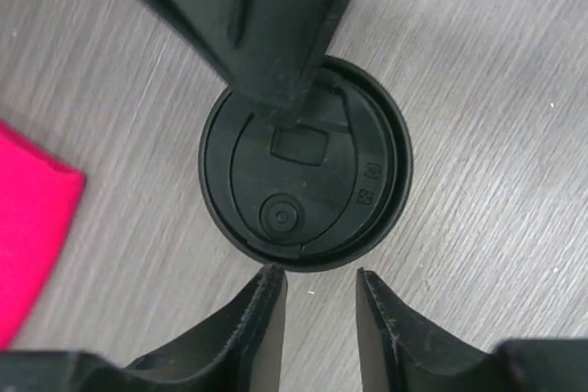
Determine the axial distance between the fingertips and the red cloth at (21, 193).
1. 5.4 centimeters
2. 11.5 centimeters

2

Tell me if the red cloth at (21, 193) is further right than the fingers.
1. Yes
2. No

2

